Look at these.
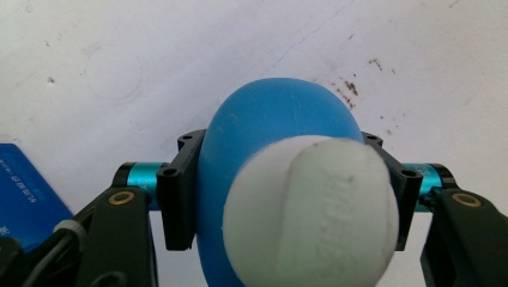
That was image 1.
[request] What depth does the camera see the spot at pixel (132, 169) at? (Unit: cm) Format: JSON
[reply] {"result_cm": 8.6}
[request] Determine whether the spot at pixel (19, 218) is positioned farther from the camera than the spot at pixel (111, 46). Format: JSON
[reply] {"result": false}
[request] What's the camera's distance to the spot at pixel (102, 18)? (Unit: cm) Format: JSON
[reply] {"result_cm": 22.7}
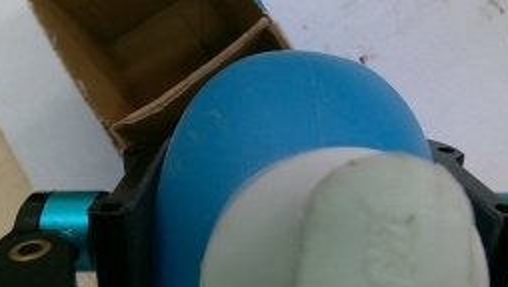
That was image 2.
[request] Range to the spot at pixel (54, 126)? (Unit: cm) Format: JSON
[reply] {"result_cm": 38.2}
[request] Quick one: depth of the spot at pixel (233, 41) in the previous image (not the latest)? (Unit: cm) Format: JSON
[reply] {"result_cm": 23.4}
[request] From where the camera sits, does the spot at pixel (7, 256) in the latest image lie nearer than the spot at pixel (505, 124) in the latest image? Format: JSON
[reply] {"result": true}
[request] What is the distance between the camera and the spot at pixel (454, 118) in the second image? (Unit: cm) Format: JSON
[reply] {"result_cm": 38.6}
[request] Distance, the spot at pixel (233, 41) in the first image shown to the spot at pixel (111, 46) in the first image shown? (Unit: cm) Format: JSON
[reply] {"result_cm": 10.9}
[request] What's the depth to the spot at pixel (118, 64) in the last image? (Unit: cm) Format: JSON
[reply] {"result_cm": 36.2}
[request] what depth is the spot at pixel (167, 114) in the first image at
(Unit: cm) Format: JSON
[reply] {"result_cm": 23.1}
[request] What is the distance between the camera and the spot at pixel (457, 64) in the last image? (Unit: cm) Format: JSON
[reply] {"result_cm": 38.7}
